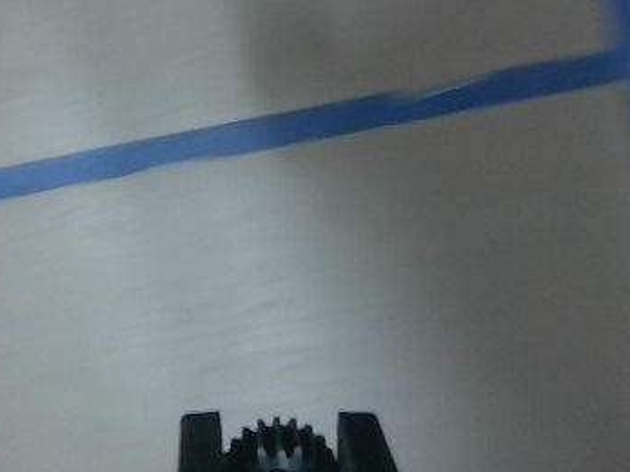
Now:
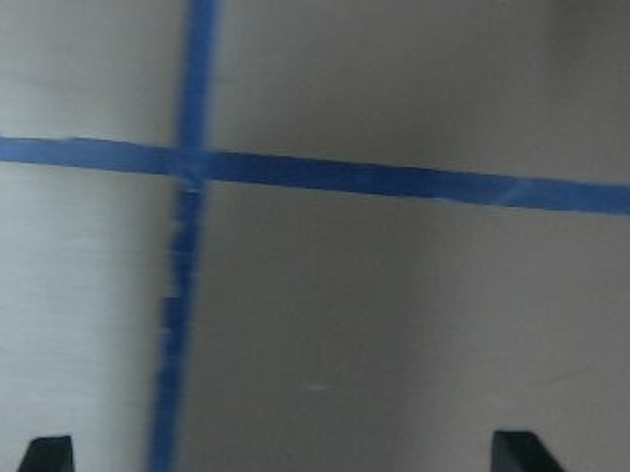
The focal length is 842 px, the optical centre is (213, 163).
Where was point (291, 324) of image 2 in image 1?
out of view
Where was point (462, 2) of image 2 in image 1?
out of view
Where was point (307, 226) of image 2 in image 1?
out of view
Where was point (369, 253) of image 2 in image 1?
out of view
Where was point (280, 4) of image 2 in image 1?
out of view
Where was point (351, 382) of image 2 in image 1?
out of view
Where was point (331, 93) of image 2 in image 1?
out of view
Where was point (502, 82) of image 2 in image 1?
out of view
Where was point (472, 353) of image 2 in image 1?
out of view
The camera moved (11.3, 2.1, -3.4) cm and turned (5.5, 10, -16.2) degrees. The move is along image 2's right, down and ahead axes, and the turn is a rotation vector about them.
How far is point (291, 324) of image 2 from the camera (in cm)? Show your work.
Match in image 1: out of view, so can't triangulate
Depth ≈ 28.2 cm
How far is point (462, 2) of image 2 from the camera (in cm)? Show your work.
Match in image 1: out of view, so can't triangulate
Depth ≈ 25.8 cm
